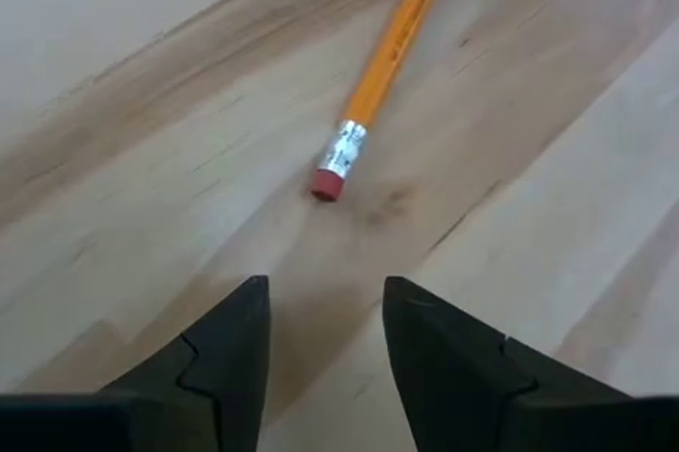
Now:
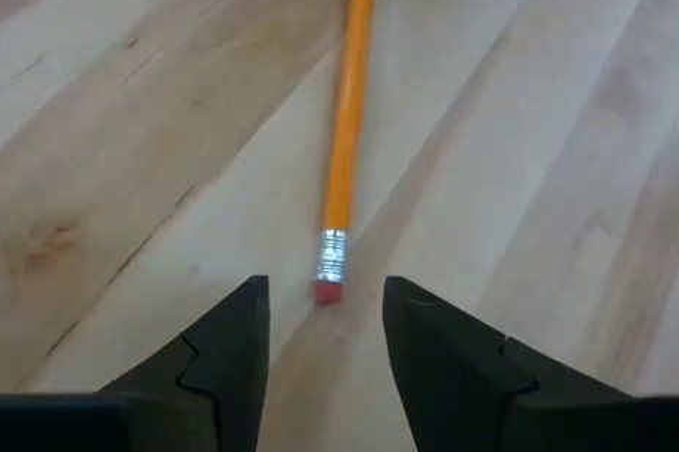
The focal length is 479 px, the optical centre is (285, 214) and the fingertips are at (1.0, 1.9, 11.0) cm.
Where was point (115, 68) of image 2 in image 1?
[450, 62]
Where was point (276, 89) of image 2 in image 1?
[575, 101]
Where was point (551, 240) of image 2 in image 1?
out of view
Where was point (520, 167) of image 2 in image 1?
out of view
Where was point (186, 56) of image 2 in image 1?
[505, 60]
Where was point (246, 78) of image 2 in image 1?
[552, 88]
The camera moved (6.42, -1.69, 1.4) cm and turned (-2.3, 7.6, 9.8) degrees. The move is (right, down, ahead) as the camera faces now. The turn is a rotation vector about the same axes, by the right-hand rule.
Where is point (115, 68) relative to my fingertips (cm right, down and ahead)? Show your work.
Same point in image 1: (450, 62)
Lens distortion: small
Corrected for the turn = (450, 62) rotated by (2.3, -7.6, -9.8) degrees = (355, 26)
Disparity in x = 355 - 115 = 240 px
Pixels from centre = 355 - 285 = 70 px
Depth = (focal length * move right - pixels from centre * move ahead) / disparity = (479 * 6.42 - 70 * 1.4) / 240 = (3075.18 - 98) / 240 = 2977.18 / 240 = 12.4 cm
Right of the camera = (x - centre x) * depth / focal length = (115 - 285) * 12.4 / 479 = -4.4 cm
Down from the camera = (y - centre y) * depth / focal length = (68 - 214) * 12.4 / 479 = -3.8 cm
From the fingertips = (right, down, depth) - fingertips = (-4.4, -3.8, 12.4) - (1.0, 1.9, 11.0) = (-5.4, -5.7, 1.4) cm
Between the fingers? no
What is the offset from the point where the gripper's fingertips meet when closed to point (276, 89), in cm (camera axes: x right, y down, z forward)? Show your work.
Same point in image 1: (575, 101)
Lens distortion: small
Corrected for the turn = (575, 101) rotated by (2.3, -7.6, -9.8) degrees = (474, 48)
Disparity in x = 474 - 276 = 198 px
Pixels from centre = 474 - 285 = 189 px
Depth = (focal length * move right - pixels from centre * move ahead) / disparity = (479 * 6.42 - 189 * 1.4) / 198 = (3075.18 - 264.6) / 198 = 2810.58 / 198 = 14.2 cm
Right of the camera = (x - centre x) * depth / focal length = (276 - 285) * 14.2 / 479 = -0.3 cm
Down from the camera = (y - centre y) * depth / focal length = (89 - 214) * 14.2 / 479 = -3.7 cm
From the fingertips = (right, down, depth) - fingertips = (-0.3, -3.7, 14.2) - (1.0, 1.9, 11.0) = (-1.3, -5.6, 3.2) cm
Between the fingers? no
